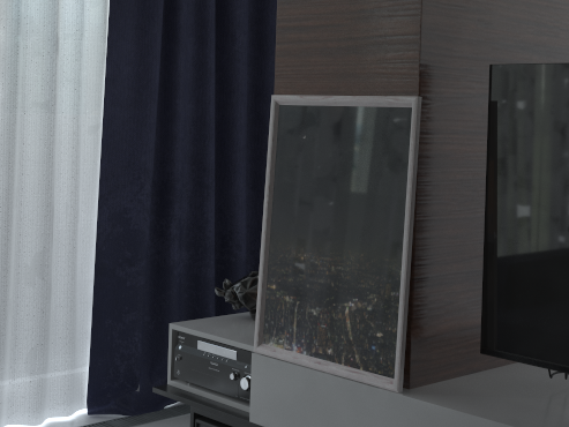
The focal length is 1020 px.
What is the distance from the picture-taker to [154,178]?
4.06 metres

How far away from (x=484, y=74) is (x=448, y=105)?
17cm

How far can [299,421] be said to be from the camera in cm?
270

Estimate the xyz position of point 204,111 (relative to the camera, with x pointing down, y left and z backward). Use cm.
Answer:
(-41, 32, -410)

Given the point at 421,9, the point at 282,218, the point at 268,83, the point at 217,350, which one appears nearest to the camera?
the point at 421,9

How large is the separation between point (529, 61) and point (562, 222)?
1.94 feet

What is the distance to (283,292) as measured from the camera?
2.75m

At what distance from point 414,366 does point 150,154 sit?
1743 millimetres

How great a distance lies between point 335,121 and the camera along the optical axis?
2.63 meters

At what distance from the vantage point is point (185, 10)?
3.99 metres

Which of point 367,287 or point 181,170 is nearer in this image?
point 367,287

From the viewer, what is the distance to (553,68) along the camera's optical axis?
2.35 meters

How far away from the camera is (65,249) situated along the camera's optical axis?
377 centimetres

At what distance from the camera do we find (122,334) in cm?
395

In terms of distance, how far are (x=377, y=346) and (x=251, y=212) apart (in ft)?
6.48

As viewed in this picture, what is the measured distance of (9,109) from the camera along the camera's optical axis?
3526mm

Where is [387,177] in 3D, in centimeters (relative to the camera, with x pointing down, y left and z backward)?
(-9, -25, -250)

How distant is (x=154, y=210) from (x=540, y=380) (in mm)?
1884

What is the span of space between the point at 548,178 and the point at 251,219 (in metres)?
2.20

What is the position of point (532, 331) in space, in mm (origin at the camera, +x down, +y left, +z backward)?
(272, -575, -2434)

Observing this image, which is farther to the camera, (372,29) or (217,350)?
(217,350)

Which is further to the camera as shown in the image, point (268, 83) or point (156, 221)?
point (268, 83)

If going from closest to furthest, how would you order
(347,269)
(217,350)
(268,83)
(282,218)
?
(347,269) < (282,218) < (217,350) < (268,83)
